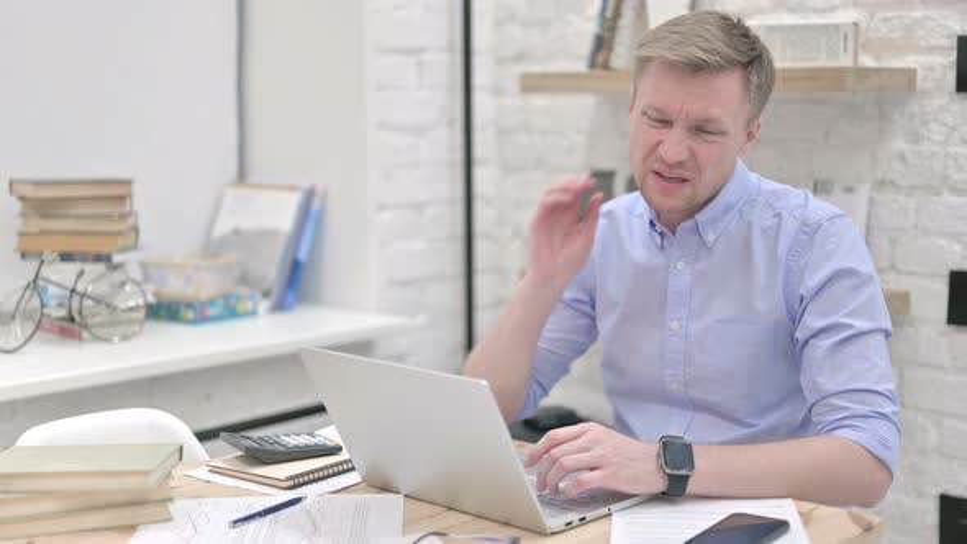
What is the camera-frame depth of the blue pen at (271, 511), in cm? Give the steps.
Edges: (229, 525), (306, 496)
True span across the view ≈ 9.3 cm
Span in the image = √((306 - 229)² + (525 - 496)²) = 82 px
Focal length ≈ 2080 px
Depth = focal length × true span / span in the image = 2080 × 9.3 / 82 = 235.9 cm
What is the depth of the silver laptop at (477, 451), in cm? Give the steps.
Edges: (325, 407), (647, 499)
True span across the view ≈ 37.2 cm
Span in the image = √((647 - 325)² + (499 - 407)²) = 335 px
Depth = focal length × true span / span in the image = 2080 × 37.2 / 335 = 231.0 cm
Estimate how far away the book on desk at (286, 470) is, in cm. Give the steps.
Edges: (208, 469), (337, 432)
True span across the view ≈ 16.2 cm
Span in the image = √((337 - 208)² + (469 - 432)²) = 134 px
Depth = focal length × true span / span in the image = 2080 × 16.2 / 134 = 251.5 cm
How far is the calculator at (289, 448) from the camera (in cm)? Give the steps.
Edges: (227, 445), (340, 445)
True span across the view ≈ 13.9 cm
Span in the image = 340 - 227 = 113 px
Depth = focal length × true span / span in the image = 2080 × 13.9 / 113 = 255.9 cm
